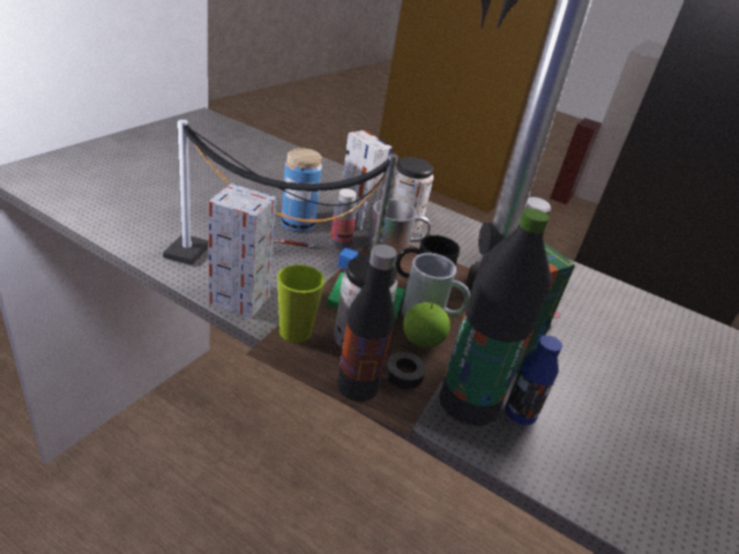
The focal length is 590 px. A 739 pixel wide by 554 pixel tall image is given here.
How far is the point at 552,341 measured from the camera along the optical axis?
774 mm

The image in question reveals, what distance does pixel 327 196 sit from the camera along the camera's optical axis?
1.293 metres

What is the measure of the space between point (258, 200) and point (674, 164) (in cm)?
207.0

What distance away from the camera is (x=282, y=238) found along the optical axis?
1128 mm

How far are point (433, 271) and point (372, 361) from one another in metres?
0.269

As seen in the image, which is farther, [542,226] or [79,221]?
[79,221]

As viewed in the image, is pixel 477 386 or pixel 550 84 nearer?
pixel 477 386

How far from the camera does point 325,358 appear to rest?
0.877 m

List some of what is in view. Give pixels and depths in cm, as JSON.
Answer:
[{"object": "mug", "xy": [397, 229], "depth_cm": 109.1}, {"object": "bottle", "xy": [534, 381], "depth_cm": 78.2}]

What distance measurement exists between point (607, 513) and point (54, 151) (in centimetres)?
125.1

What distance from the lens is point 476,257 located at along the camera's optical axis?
1177 mm

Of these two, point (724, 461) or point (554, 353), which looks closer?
point (554, 353)

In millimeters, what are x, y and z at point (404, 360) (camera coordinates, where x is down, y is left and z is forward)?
(125, -53, 878)

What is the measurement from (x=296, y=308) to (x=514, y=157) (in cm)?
42.7

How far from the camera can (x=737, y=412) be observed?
36.10 inches

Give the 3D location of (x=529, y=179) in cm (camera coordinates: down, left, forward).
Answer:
(-15.8, -25.9, 95.4)

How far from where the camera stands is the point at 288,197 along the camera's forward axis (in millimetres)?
1114

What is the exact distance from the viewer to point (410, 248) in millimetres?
1013
